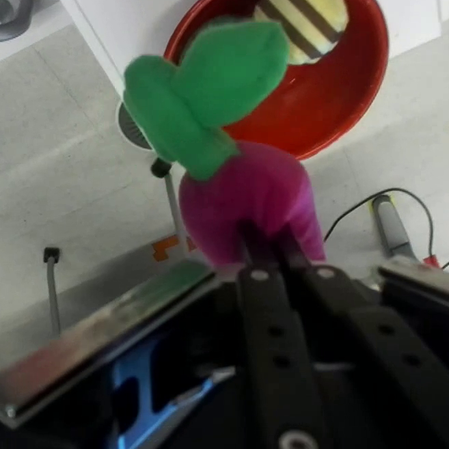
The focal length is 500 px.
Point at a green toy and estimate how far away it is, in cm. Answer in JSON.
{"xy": [188, 99], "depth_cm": 15.6}
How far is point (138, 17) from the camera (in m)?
0.363
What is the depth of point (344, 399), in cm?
8.8
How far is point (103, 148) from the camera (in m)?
1.439
